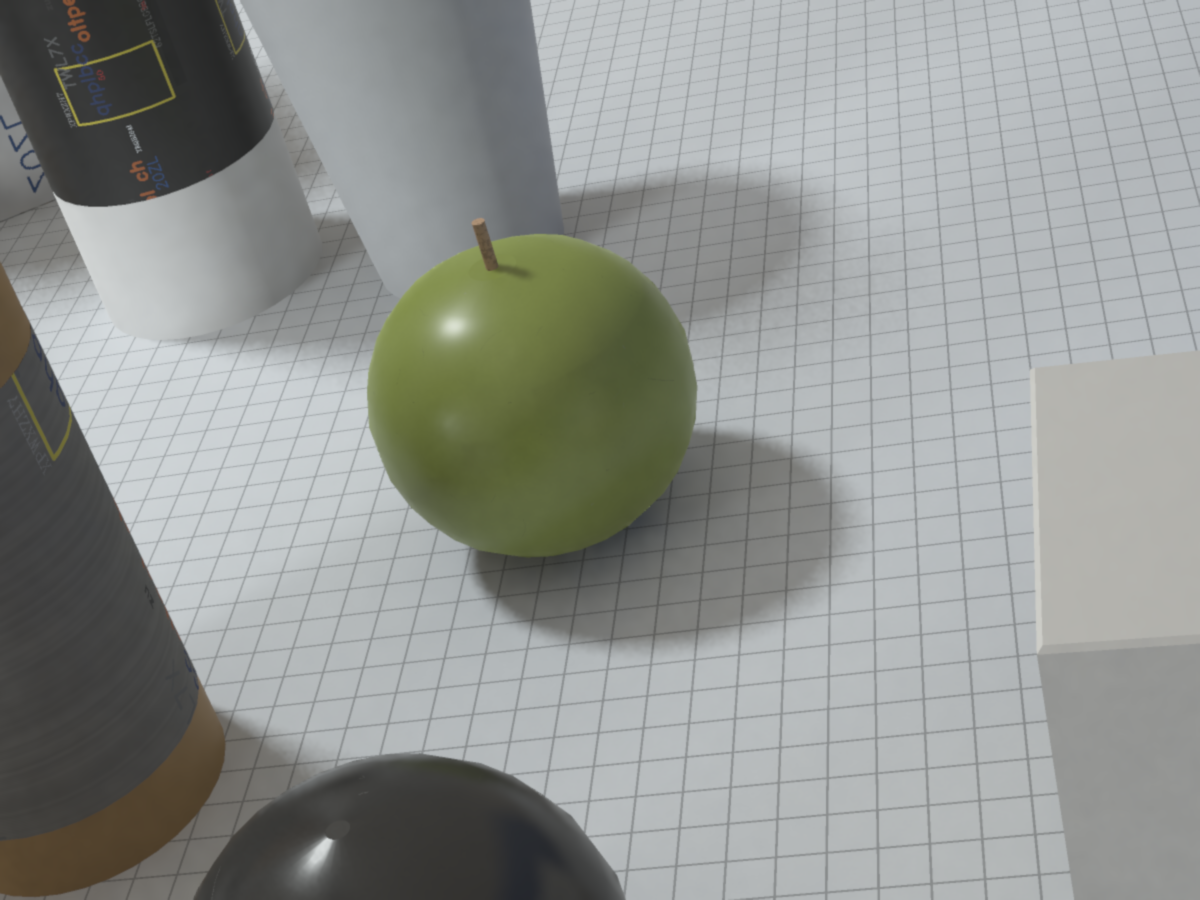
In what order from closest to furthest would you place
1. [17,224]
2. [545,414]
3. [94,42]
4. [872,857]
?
[872,857] → [545,414] → [94,42] → [17,224]

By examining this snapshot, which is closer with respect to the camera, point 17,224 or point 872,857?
point 872,857

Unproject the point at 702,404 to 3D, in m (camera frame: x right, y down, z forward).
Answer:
(0.022, -0.010, 0.438)

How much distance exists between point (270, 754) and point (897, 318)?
6.64 inches

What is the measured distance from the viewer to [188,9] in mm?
480

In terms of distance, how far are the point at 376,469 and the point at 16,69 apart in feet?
0.442

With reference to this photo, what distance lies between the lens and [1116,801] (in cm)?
26.6

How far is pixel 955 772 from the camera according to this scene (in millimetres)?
334

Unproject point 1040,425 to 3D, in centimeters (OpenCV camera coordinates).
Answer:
(6.3, -0.4, 28.8)

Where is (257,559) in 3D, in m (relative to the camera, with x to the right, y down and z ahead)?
(-0.073, 0.023, 0.431)

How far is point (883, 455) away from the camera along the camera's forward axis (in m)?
0.408

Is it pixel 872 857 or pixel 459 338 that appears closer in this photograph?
pixel 872 857

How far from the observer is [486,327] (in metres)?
0.373

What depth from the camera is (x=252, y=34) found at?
67.8 centimetres

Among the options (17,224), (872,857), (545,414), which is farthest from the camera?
(17,224)

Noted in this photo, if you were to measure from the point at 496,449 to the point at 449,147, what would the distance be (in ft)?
0.403

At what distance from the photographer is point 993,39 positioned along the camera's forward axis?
545mm

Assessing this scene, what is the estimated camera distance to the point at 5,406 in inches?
12.61

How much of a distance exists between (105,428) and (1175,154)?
0.264 m

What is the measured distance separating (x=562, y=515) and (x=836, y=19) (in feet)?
0.829

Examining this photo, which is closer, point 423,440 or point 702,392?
point 423,440

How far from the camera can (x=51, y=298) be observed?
55.5 cm

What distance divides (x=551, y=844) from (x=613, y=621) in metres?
0.120
